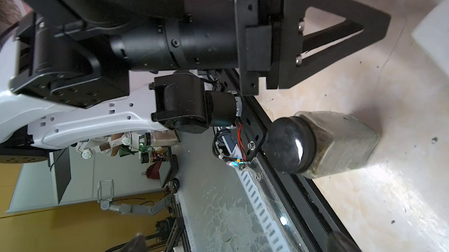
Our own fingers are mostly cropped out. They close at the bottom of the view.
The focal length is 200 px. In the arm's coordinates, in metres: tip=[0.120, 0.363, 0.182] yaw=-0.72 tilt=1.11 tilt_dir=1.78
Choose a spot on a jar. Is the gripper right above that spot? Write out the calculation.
Jar: pixel (317, 143)
Spot straight below the gripper: (392, 196)
Gap right in the picture ≈ -0.009 m
Gap up in the picture ≈ 0.045 m
Picture right, in the arm's axes = (cos(yaw), sin(yaw)) = (cos(-0.72), sin(-0.72)) = (0.752, -0.659)
Picture up, in the arm's axes = (-sin(yaw), cos(yaw)) = (0.659, 0.752)
Move = gap right · picture right + gap up · picture up = -0.009 · (0.752, -0.659) + 0.045 · (0.659, 0.752) = (0.023, 0.040) m
Goal = tip + move = (0.120, 0.363) + (0.023, 0.040) = (0.143, 0.403) m
Length of the move = √(0.023² + 0.040²) = 0.046 m
Lined up (within 0.02 m)? 0.046 ≥ 0.02, so no
